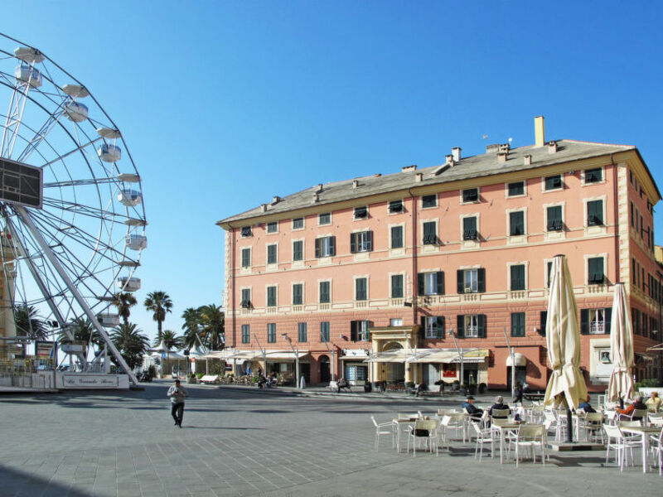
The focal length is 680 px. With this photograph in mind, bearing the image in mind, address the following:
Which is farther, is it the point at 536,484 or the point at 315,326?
the point at 315,326

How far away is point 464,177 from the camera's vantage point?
4609 centimetres

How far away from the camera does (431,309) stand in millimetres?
46875

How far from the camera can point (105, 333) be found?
1564 inches

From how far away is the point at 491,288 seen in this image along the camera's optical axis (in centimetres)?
4462

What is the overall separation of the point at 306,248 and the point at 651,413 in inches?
1488

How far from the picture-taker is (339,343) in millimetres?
51469

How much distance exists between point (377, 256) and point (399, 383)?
31.8 feet

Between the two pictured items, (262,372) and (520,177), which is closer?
(520,177)

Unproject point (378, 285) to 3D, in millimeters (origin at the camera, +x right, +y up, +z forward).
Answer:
(3411, -2687, 49781)

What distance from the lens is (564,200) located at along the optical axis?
42.3 metres

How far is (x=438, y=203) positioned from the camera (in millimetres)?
47562

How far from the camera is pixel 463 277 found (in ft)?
151

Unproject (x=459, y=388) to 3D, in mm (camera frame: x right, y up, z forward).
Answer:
(7806, -8513, 41656)

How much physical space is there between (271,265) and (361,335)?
10.6 meters

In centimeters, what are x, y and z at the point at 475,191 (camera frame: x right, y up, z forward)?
(969, 383, 4606)

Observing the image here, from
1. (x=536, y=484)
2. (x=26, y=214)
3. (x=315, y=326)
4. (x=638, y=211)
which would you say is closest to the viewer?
(x=536, y=484)

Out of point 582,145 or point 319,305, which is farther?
point 319,305

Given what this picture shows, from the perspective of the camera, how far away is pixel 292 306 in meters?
54.5

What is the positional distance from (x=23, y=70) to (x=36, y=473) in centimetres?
2994

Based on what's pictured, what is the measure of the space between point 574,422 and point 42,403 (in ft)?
77.1

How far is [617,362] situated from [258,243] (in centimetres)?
3883

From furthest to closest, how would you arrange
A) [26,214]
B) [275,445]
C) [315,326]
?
[315,326], [26,214], [275,445]
